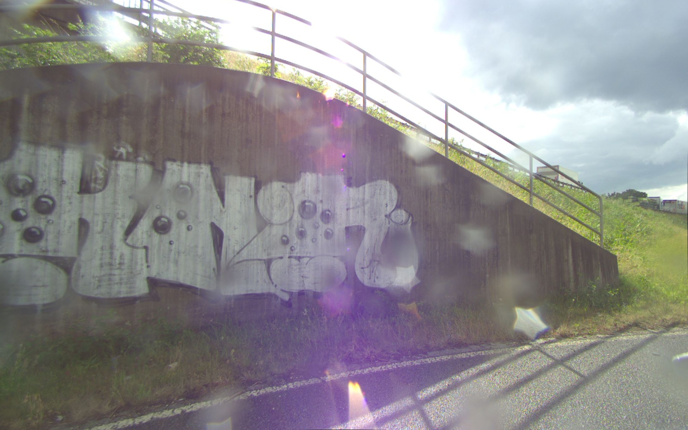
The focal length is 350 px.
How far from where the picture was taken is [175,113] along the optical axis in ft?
16.4

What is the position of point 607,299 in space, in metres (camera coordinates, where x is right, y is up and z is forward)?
(4.81, -1.44, 6.51)

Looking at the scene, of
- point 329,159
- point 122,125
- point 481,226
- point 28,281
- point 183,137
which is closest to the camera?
point 28,281

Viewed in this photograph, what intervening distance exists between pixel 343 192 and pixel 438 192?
6.52ft

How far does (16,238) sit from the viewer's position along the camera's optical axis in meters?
4.09

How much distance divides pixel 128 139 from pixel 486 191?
6367mm

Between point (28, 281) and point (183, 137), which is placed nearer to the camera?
point (28, 281)

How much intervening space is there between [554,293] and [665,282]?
363cm

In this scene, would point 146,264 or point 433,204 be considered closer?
point 146,264

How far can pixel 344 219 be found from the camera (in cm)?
616

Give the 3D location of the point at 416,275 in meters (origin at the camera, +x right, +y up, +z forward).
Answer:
(1.31, -1.04, 6.64)

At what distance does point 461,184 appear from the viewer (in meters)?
7.13

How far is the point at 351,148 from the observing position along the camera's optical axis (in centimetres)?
623

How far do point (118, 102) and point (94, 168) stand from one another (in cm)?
94

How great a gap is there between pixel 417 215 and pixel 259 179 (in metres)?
2.99

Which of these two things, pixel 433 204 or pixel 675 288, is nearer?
pixel 433 204

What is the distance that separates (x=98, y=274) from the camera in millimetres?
4464

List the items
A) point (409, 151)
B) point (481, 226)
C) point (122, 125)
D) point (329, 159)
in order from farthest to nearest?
point (481, 226)
point (409, 151)
point (329, 159)
point (122, 125)

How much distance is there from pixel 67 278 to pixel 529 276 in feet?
26.1

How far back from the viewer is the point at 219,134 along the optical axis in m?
5.33

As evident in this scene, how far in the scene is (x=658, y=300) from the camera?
668 cm

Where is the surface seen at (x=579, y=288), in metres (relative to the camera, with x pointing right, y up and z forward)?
(4.93, -1.45, 7.44)

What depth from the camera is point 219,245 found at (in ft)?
17.1
